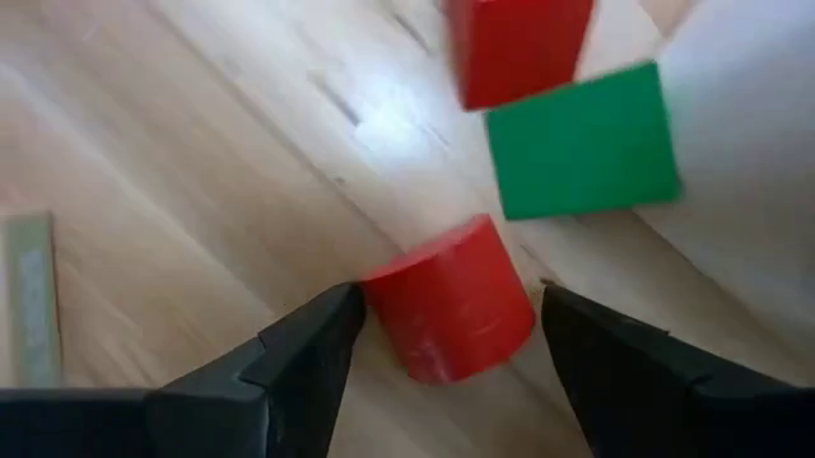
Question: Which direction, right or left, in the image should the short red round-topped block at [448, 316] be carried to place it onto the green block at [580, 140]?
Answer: right

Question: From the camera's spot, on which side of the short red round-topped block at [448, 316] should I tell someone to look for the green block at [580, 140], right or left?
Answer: right

